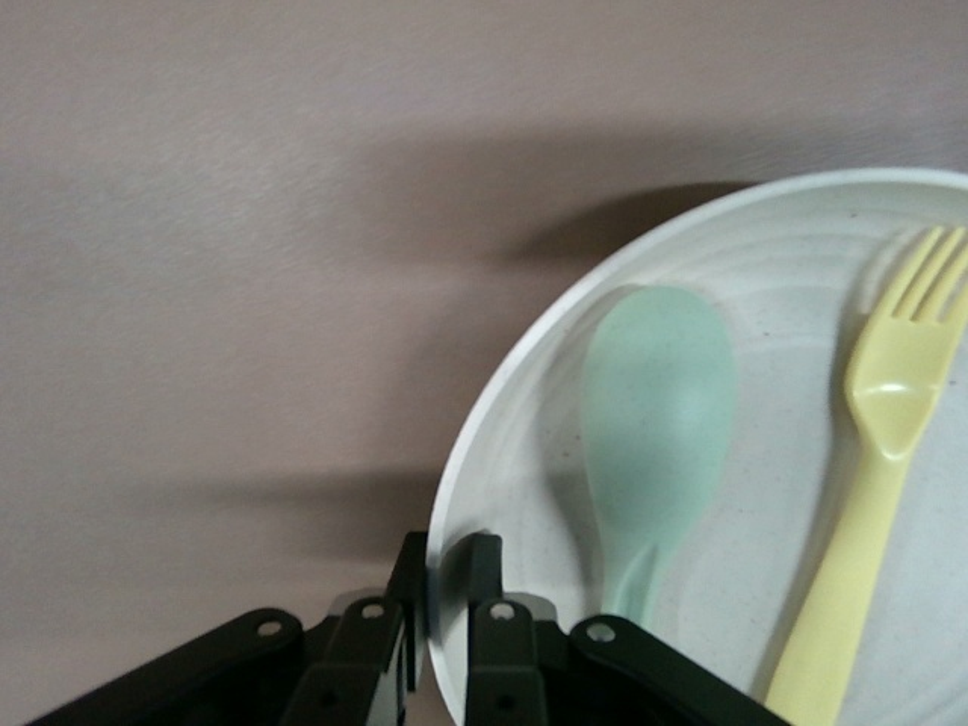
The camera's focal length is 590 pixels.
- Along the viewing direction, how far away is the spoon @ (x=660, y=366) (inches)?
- 5.7 in
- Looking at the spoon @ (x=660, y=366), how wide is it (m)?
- 0.037 m
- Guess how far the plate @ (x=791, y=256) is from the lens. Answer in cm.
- 14.1 cm
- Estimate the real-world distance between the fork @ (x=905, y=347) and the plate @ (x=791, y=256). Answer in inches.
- 1.6 in
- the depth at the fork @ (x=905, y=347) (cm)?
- 14.7 cm
